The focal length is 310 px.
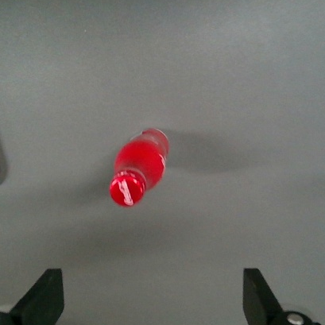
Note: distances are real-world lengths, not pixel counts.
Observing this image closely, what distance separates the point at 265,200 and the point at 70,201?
0.895ft

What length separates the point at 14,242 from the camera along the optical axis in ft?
1.470

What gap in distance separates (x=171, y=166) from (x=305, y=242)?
0.734ft

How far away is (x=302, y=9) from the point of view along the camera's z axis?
1.192 feet

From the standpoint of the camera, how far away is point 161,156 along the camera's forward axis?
0.306m

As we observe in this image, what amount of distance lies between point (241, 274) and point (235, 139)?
0.203 m

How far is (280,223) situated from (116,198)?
0.939 ft

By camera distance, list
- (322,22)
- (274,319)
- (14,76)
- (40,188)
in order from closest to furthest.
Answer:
1. (274,319)
2. (322,22)
3. (14,76)
4. (40,188)

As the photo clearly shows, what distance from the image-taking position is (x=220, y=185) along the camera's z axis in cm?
41.8

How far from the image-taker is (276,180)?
41.4 centimetres

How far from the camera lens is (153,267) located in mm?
450

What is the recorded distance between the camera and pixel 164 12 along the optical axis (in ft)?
1.215

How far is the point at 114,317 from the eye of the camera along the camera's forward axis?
1.548 feet

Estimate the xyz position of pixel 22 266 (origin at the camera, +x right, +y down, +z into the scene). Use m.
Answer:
(-0.211, 0.156, 0.457)

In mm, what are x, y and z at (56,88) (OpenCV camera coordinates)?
(-135, -95, 396)

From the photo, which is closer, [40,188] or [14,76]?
[14,76]

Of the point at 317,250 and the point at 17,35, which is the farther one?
the point at 317,250
